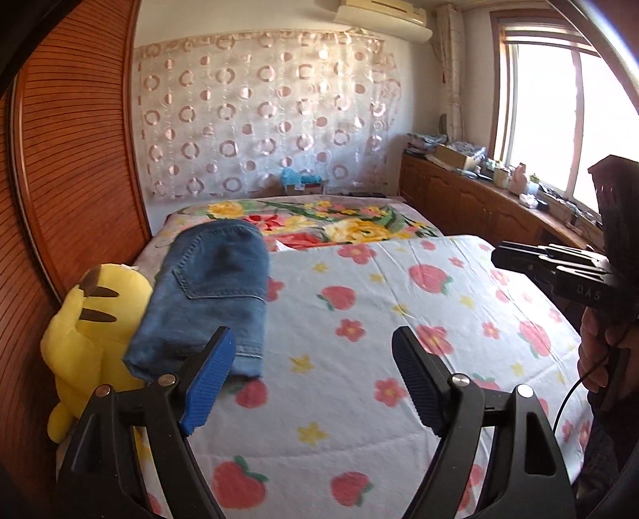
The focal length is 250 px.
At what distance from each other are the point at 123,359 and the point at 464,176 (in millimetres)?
1949

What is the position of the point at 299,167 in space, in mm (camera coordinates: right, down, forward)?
(-110, -852, 1945)

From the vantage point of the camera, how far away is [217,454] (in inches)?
6.18

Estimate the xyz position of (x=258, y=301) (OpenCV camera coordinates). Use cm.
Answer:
(-5.9, 3.4, 26.8)

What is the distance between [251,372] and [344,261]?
0.784 feet

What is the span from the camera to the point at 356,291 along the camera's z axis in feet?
1.108

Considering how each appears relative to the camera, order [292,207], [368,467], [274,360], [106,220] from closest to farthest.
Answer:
[368,467] < [274,360] < [106,220] < [292,207]

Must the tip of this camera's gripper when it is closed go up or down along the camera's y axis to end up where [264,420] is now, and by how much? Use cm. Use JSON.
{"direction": "down", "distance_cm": 10.0}

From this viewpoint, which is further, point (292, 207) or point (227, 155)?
point (227, 155)

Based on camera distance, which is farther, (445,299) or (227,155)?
(227,155)

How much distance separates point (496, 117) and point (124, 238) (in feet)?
8.298

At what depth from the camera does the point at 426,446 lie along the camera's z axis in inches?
6.50

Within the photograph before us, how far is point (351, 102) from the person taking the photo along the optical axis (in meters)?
1.676

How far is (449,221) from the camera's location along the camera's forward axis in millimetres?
1666

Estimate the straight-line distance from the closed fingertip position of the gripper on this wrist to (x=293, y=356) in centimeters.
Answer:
13.3

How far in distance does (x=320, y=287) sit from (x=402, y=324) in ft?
0.400

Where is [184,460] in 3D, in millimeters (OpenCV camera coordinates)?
(-31, 46, 41)

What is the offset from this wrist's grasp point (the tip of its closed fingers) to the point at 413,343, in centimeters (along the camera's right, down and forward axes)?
(4.1, -0.5, -3.8)

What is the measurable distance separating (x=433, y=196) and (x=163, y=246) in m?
1.898

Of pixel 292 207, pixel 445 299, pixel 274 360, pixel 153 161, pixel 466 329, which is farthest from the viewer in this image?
pixel 153 161

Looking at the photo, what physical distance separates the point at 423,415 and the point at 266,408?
0.172 metres

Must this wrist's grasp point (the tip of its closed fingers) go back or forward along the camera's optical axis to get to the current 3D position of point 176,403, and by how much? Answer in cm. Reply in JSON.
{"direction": "back", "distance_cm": 6.8}

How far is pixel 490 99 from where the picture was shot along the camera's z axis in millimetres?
1244

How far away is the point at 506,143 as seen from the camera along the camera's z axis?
4.450 feet

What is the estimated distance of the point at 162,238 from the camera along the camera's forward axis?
921 mm

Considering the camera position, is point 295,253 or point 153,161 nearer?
point 295,253

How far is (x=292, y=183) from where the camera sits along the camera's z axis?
1.843 m
